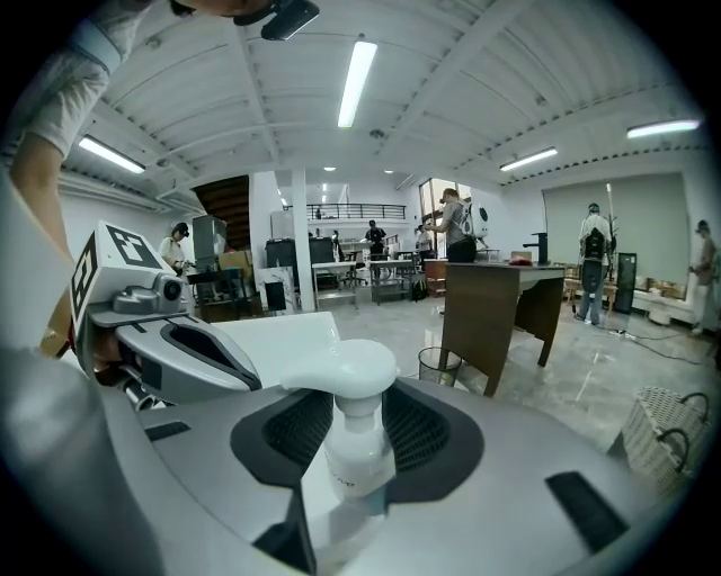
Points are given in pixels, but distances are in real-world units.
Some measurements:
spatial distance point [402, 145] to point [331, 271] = 2.66 m
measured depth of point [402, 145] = 2.46 m
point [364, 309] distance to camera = 2.80 m
